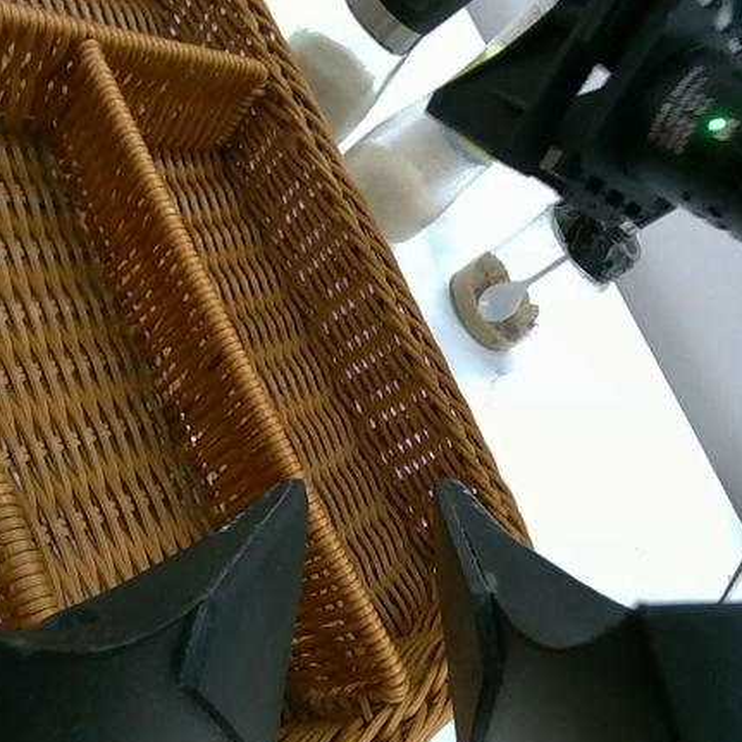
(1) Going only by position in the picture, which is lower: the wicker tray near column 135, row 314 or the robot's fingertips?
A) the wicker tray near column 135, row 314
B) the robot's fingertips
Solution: B) the robot's fingertips
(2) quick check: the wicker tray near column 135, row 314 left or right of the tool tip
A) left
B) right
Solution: A) left
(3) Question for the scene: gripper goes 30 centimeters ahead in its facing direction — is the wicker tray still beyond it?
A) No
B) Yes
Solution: A) No
